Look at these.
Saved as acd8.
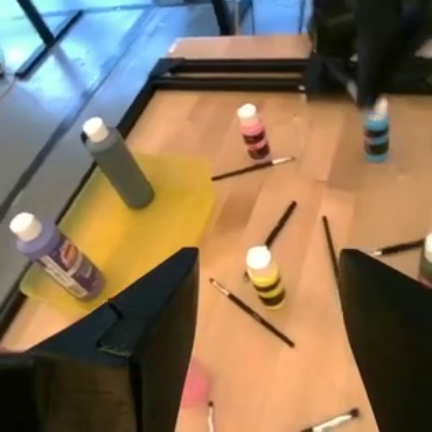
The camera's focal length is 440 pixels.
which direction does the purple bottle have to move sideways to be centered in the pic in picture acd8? Right
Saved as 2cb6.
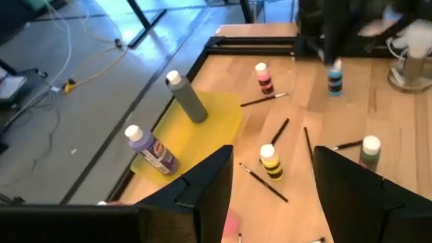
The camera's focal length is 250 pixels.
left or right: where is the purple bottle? Left
